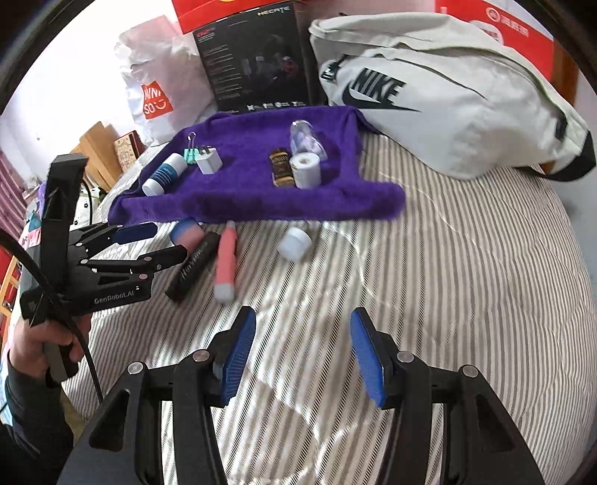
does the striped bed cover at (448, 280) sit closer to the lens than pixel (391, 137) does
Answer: yes
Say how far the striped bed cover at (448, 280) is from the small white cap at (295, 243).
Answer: Roughly 13.4 centimeters.
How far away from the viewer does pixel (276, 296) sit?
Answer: Around 18.2 centimeters.
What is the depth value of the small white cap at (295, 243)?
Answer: It's 18.7 centimeters away.
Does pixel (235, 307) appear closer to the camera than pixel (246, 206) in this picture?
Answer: yes
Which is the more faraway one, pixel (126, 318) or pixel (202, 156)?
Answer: Pixel (202, 156), I'd say.
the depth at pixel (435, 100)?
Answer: 17.3 centimeters from the camera.
